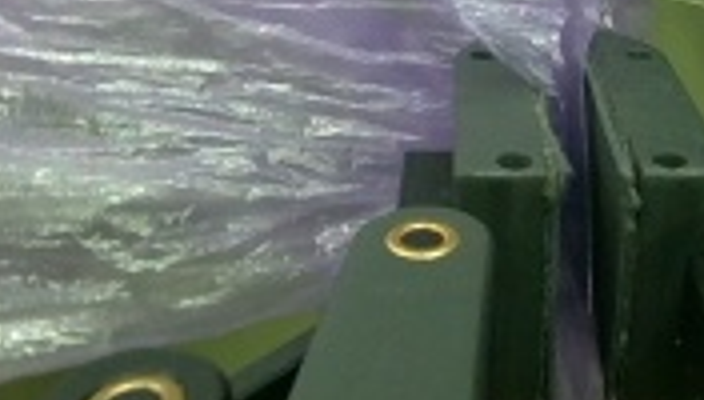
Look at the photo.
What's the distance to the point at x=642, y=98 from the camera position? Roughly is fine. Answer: 9 centimeters
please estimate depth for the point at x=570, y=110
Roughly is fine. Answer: 9 centimeters
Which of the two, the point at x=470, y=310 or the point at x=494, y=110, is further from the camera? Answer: the point at x=494, y=110
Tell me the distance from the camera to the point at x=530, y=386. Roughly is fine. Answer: 8 centimeters
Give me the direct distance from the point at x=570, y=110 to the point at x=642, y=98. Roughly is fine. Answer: 1 centimeter
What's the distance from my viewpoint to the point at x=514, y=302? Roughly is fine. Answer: 8 centimeters
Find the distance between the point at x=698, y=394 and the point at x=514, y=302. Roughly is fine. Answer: 2 centimeters
